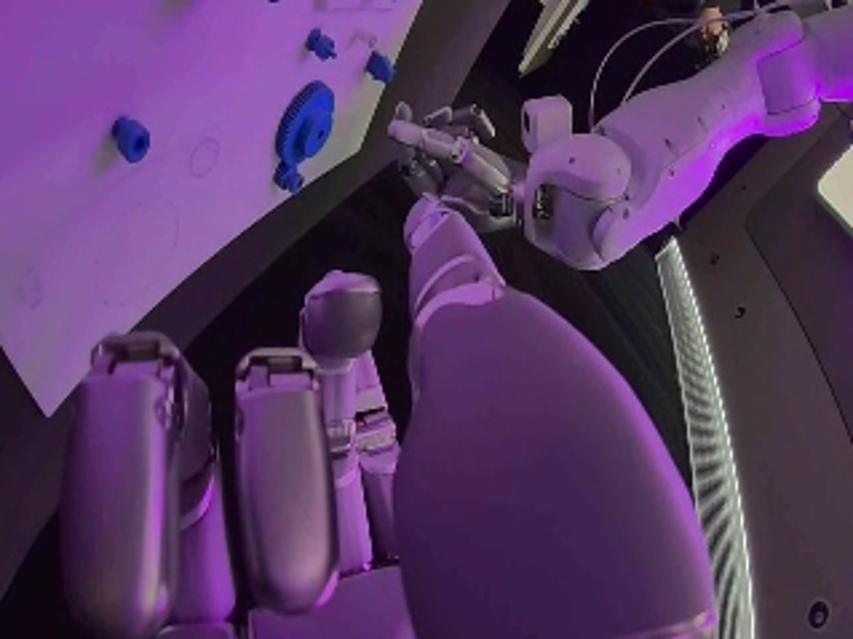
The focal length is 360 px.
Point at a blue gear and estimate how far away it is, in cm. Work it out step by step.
Location: (306, 126)
Edges: (276, 182), (325, 84)
Size in the image = √((325 − 276)² + (182 − 84)²) = 110 px
True size ≈ 7.8 cm
Distance = focal length × true size / size in the image = 360 × 7.8 / 110 = 25.5 cm
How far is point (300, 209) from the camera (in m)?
0.397
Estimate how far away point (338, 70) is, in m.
0.267
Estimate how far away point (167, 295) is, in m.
0.230
